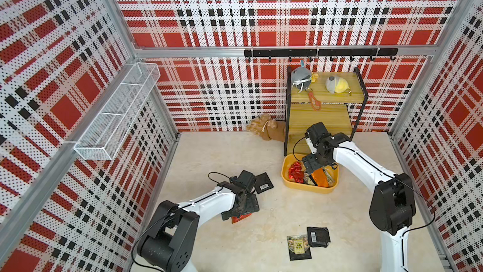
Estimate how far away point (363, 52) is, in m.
0.917
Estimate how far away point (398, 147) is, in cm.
123.8
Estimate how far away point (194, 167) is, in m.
1.110
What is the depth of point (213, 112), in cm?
120.6
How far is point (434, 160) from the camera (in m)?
0.974
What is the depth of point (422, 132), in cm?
105.1
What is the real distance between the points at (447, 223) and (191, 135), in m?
1.256
